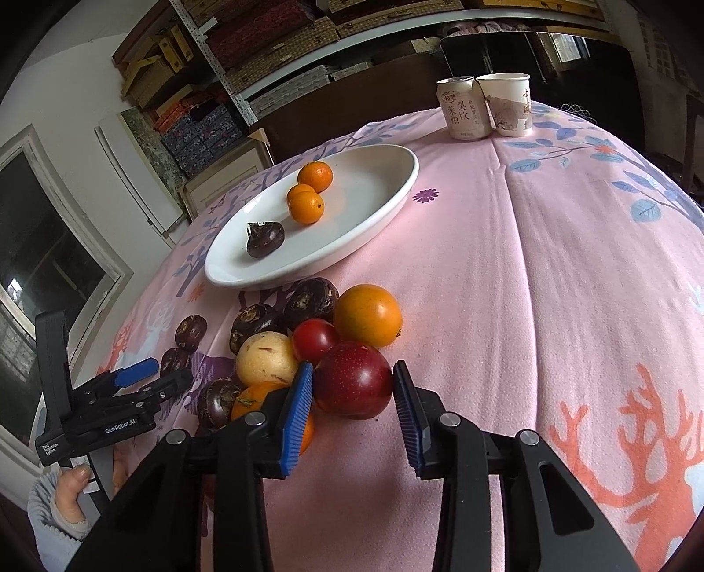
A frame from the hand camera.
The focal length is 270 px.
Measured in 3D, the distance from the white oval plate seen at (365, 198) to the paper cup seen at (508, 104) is 226 mm.
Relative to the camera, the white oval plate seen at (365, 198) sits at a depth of 274 mm.
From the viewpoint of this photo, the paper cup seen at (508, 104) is 225 mm away.
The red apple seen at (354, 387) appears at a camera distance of 110 mm.
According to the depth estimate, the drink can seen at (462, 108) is 264 mm from the camera.
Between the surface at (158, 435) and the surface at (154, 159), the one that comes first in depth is the surface at (158, 435).
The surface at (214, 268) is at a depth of 261 mm.
